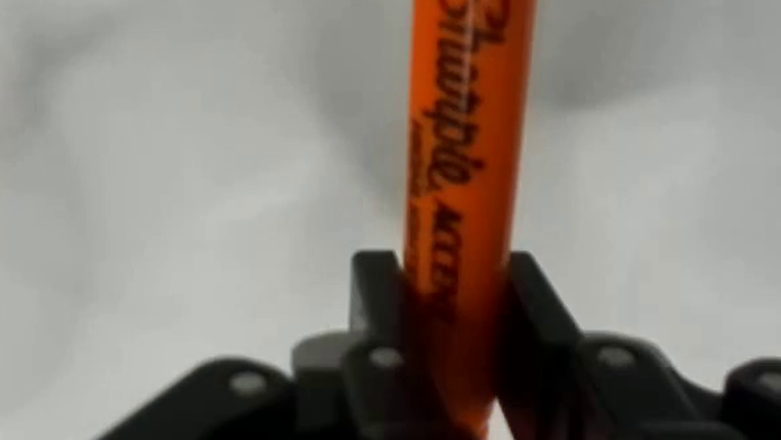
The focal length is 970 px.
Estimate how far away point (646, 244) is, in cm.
24.1
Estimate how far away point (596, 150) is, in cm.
23.6
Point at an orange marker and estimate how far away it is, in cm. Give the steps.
Pixel: (477, 64)
Endpoints: (409, 132), (518, 142)
Span in the image = √((518 − 409)² + (142 − 132)²) = 109 px
True span ≈ 1.6 cm
Depth = focal length × true span ÷ span in the image = 970 × 1.6 ÷ 109 = 14.2 cm
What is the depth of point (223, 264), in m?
0.267
